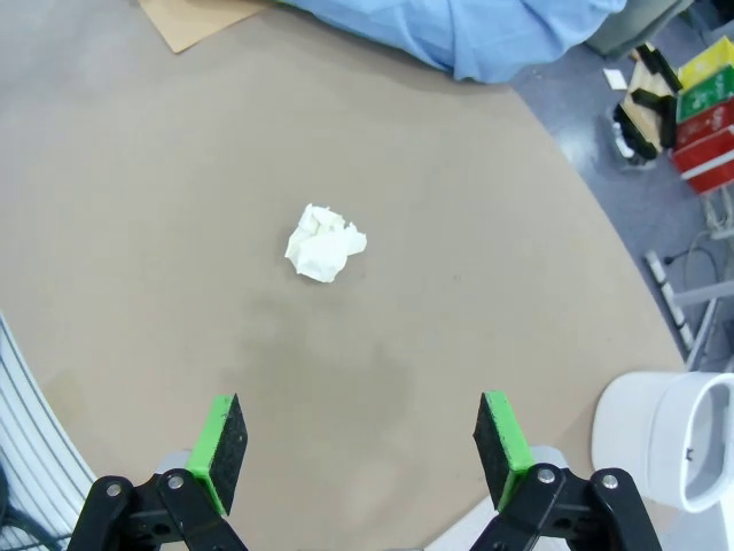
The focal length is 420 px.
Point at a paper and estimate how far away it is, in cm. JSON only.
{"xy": [319, 249], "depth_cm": 34.2}
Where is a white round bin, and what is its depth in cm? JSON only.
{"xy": [663, 425], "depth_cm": 29.0}
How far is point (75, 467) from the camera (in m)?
0.407
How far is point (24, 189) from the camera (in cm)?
32.1
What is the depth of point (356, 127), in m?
0.388
